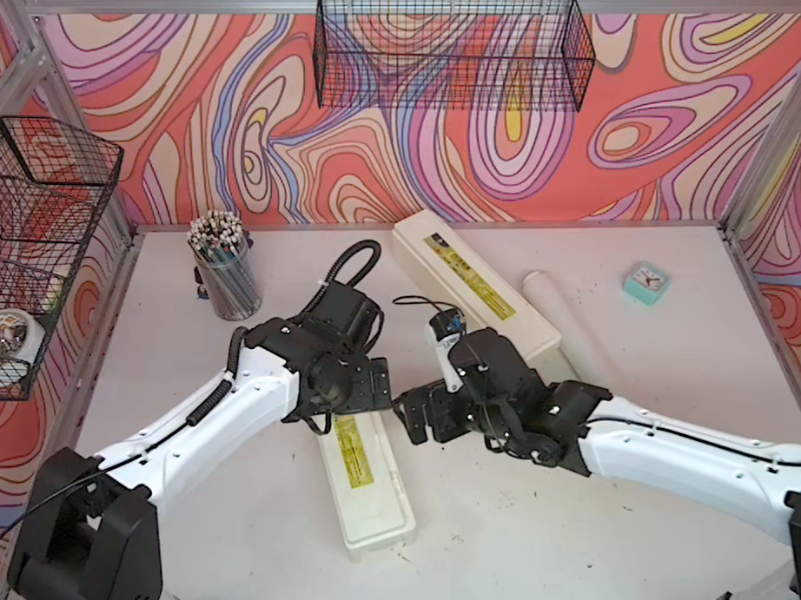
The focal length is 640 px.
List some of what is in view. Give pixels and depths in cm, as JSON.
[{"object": "cup of pencils", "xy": [222, 243], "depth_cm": 95.6}, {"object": "patterned bowl in basket", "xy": [16, 332], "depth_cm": 74.0}, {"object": "small teal box", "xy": [645, 283], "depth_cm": 111.2}]
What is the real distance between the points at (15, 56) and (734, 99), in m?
1.131
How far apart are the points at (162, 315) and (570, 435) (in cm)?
80.0
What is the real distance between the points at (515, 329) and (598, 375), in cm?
15.3
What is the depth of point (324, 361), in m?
0.612
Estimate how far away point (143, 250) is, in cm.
120.6
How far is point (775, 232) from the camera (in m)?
1.140
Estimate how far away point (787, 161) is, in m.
1.107
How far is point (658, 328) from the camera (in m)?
1.101
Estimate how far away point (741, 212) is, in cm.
121.8
